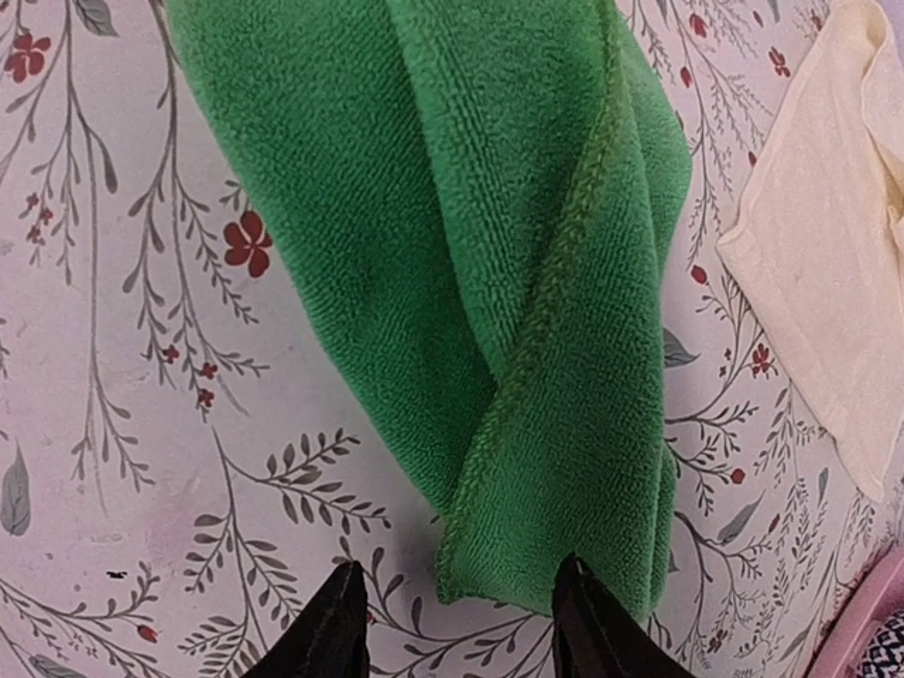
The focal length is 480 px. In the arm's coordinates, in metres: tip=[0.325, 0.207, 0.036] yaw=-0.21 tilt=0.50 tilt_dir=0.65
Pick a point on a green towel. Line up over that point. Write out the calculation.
Green towel: at (462, 170)
Spot straight below the gripper: (422, 526)
Error right in the image ≈ 0.001 m
Error up in the image ≈ 0.083 m
Image right, in the arm's axes = (cos(yaw), sin(yaw)) = (cos(-0.21), sin(-0.21)) = (0.978, -0.208)
Image up, in the arm's axes = (-sin(yaw), cos(yaw)) = (0.208, 0.978)
Move = error right × image right + error up × image up = 0.001 × (0.978, -0.208) + 0.083 × (0.208, 0.978) = (0.018, 0.081) m
New position = tip + move = (0.325, 0.207) + (0.018, 0.081) = (0.343, 0.288) m
Length of the move = √(0.018² + 0.081²) = 0.083 m
Already lined up (within 0.02 m)? 0.083 ≥ 0.02, so no
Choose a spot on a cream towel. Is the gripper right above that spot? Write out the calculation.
Cream towel: at (811, 253)
Spot straight below the gripper: (422, 526)
Error right in the image ≈ 0.176 m
Error up in the image ≈ 0.078 m
Image right, in the arm's axes = (cos(yaw), sin(yaw)) = (cos(-0.21), sin(-0.21)) = (0.978, -0.208)
Image up, in the arm's axes = (-sin(yaw), cos(yaw)) = (0.208, 0.978)
Move = error right × image right + error up × image up = 0.176 × (0.978, -0.208) + 0.078 × (0.208, 0.978) = (0.188, 0.040) m
New position = tip + move = (0.325, 0.207) + (0.188, 0.040) = (0.513, 0.247) m
Length of the move = √(0.188² + 0.040²) = 0.192 m
Lined up (within 0.02 m)? 0.192 ≥ 0.02, so no
